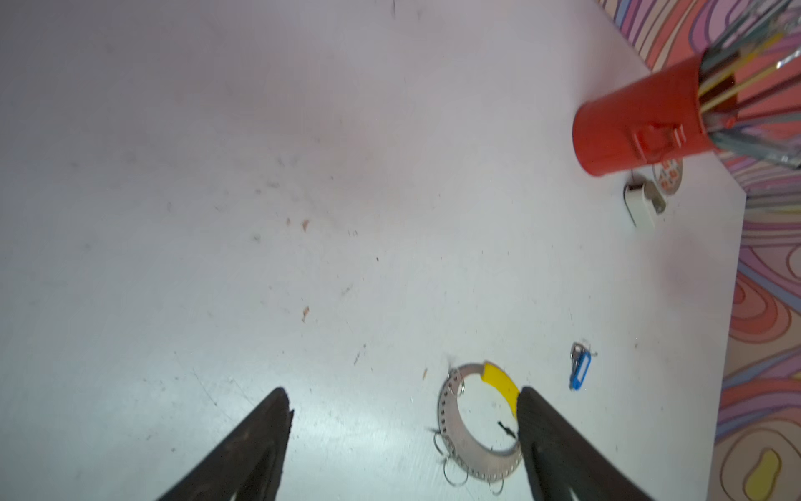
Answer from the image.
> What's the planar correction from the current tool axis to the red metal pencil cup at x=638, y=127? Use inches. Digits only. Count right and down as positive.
+9.8, -2.4
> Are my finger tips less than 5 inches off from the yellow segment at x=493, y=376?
no
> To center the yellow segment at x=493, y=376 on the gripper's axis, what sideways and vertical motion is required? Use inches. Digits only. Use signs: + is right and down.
+3.9, +6.3
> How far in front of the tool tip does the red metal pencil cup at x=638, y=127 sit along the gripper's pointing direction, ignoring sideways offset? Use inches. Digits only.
9.8
